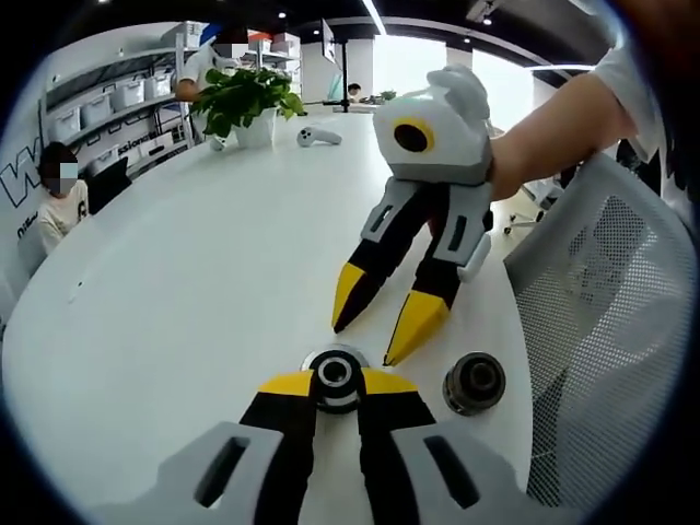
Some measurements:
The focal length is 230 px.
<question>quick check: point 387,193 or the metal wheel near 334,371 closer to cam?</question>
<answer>the metal wheel near 334,371</answer>
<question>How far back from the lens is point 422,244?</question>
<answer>247mm</answer>
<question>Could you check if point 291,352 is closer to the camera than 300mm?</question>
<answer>yes</answer>
